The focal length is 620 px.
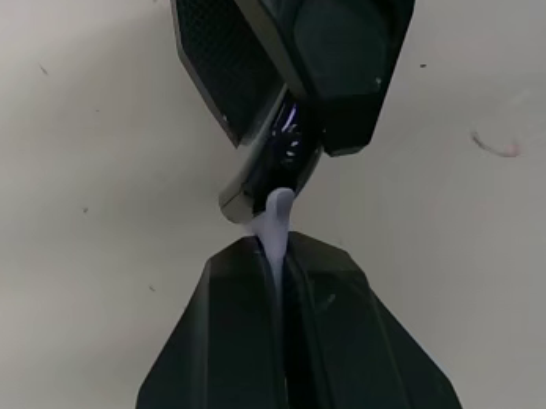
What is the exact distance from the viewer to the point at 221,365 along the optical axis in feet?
0.213

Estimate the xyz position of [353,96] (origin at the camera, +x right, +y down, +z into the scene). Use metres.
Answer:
(0.010, -0.014, 0.079)

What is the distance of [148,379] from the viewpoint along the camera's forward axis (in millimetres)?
69

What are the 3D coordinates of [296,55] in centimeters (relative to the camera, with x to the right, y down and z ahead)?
(0.3, -1.8, 7.6)

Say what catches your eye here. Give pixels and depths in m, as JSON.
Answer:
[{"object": "pale strap", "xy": [274, 228], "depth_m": 0.093}]

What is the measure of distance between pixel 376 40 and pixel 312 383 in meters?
0.044

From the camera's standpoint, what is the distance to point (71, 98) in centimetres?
19.6

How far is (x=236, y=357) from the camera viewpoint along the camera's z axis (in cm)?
6.6

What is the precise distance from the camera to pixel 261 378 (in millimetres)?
64

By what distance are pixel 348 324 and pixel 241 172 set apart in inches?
1.52

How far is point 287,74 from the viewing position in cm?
8.0

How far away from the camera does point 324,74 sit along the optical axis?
3.05 inches

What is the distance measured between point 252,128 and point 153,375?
5.3 centimetres

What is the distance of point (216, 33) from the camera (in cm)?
12.0

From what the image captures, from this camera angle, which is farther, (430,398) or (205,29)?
(205,29)
